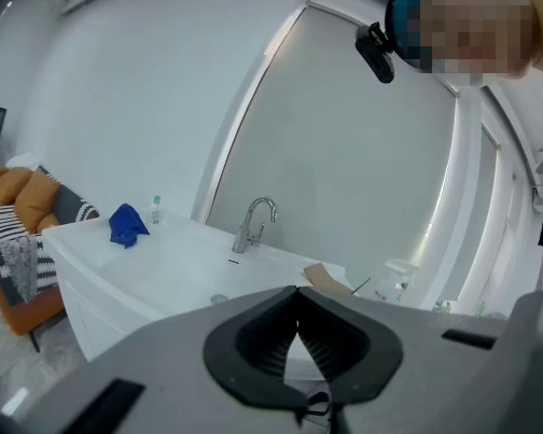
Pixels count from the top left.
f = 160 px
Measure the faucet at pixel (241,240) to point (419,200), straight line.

49.3 in

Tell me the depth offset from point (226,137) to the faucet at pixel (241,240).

-4.9 in

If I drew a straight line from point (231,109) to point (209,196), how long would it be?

18.3 in

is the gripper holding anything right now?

no, it doesn't look like it's holding anything.

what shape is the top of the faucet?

it curves over in a hook-like arc.

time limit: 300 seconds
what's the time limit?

the time limit is 300 seconds.

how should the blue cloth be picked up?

pinch a raised fold of the cloth and lift it gently straight up.

